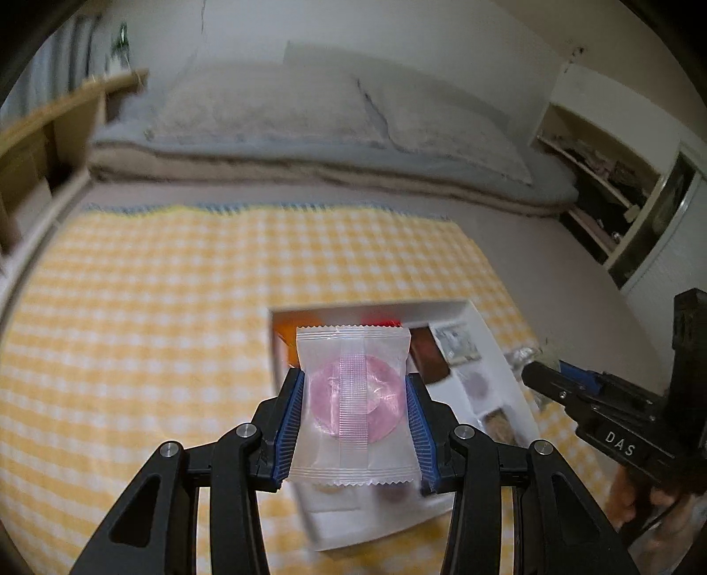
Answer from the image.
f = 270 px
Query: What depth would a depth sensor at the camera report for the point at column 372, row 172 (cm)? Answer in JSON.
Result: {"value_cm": 73.8}
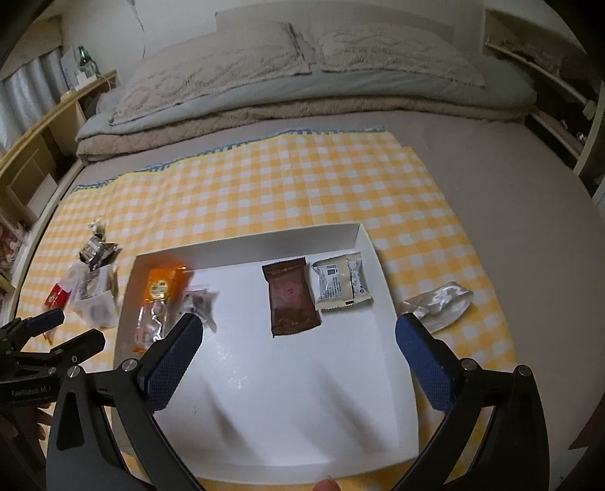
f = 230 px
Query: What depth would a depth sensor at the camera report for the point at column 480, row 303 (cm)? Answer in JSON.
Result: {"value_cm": 22.5}
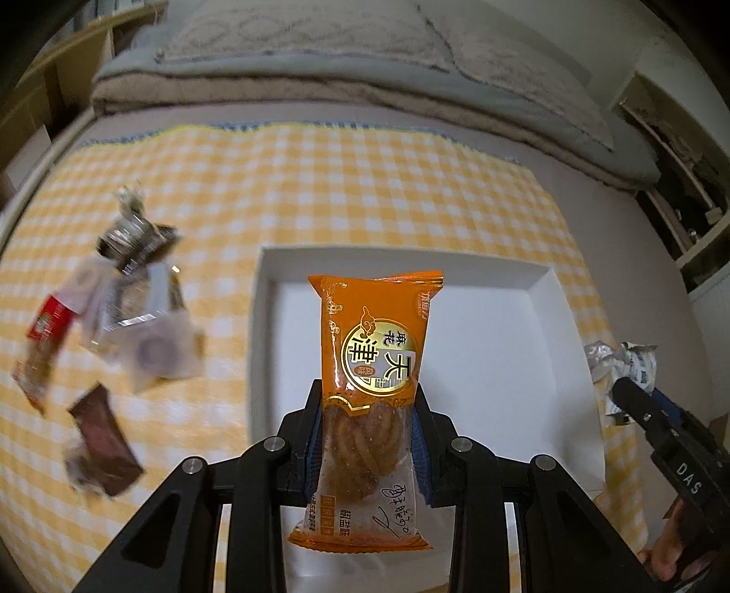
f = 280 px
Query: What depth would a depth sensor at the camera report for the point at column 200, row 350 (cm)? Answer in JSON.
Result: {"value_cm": 21.3}
